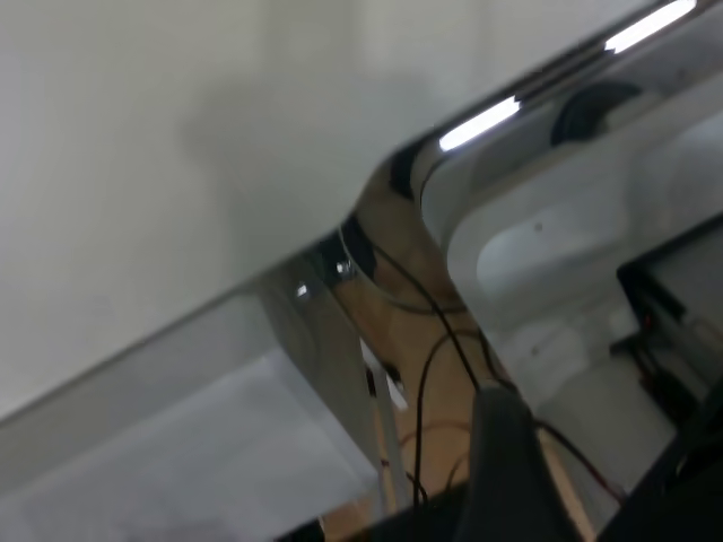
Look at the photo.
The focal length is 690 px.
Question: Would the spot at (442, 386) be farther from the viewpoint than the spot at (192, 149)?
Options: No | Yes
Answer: Yes

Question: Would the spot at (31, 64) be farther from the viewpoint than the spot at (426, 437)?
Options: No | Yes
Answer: No

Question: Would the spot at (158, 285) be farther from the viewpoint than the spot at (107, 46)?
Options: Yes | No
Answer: Yes

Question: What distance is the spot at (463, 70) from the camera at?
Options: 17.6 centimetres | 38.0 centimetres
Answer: 38.0 centimetres

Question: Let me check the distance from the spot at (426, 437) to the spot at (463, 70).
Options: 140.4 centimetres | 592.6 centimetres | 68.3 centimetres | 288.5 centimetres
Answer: 140.4 centimetres

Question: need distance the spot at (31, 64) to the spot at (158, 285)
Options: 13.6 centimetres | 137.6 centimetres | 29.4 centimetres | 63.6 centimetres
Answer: 13.6 centimetres

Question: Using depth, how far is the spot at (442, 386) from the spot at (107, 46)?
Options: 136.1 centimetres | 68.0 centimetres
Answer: 136.1 centimetres

